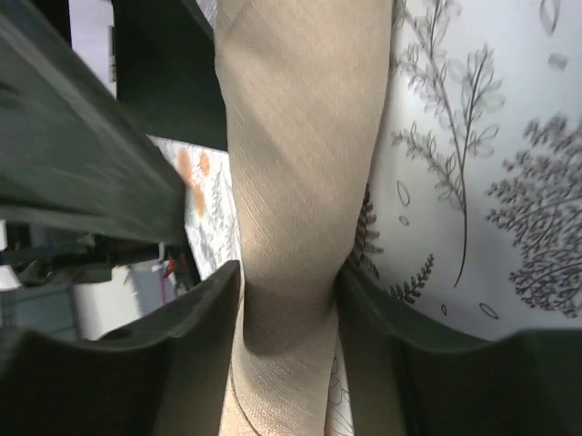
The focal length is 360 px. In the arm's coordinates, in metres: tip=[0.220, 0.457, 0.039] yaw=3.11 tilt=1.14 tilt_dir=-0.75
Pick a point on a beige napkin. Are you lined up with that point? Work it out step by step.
Beige napkin: at (302, 64)
Where the gripper would land if lowered vertically: (329, 259)
Offset right in the picture: about 0.026 m (measured in the arm's xy plane; from this camera angle, the point appears left of the landing spot)
Offset up in the picture: about 0.075 m
Picture right, in the arm's axes = (cos(yaw), sin(yaw)) = (cos(3.11), sin(3.11)) = (-1.000, 0.032)
Picture up, in the arm's axes = (-sin(yaw), cos(yaw)) = (-0.032, -1.000)
Move = offset right * picture right + offset up * picture up = 0.026 * (-1.000, 0.032) + 0.075 * (-0.032, -1.000) = (-0.028, -0.074) m
New position = tip + move = (0.220, 0.457) + (-0.028, -0.074) = (0.192, 0.383) m
Distance to move = sqrt((-0.028)^2 + (-0.074)^2) = 0.079 m
Lined up (within 0.02 m)? 0.079 >= 0.02, so no
